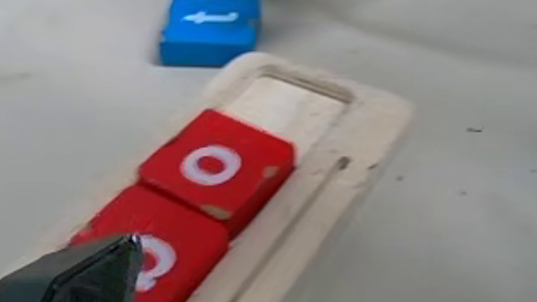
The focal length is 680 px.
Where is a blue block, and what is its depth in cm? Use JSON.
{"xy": [211, 30], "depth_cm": 21.6}
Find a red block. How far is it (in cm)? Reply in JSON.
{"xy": [223, 167], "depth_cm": 17.2}
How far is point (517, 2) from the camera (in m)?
0.24
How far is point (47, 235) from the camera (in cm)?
16.5
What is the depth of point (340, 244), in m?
0.17
